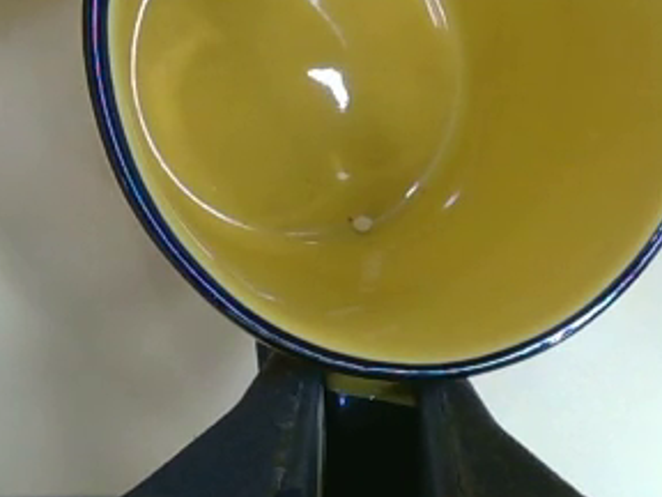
**Question:** Report the depth value at point (380, 431).
[A] 14.4 inches
[B] 4.9 inches
[C] 24.7 inches
[D] 8.4 inches
**Answer:** [B]

**Question:** What's the camera's distance to point (421, 109)?
[A] 1.9 inches
[B] 13.0 inches
[C] 3.6 inches
[D] 6.8 inches
**Answer:** [D]

**Question:** Which is the more distant of point (647, 302) and point (99, 159)?
[A] point (99, 159)
[B] point (647, 302)
**Answer:** [B]

**Question:** What's the camera depth reading for point (178, 311)?
[A] 7.6 inches
[B] 3.7 inches
**Answer:** [A]

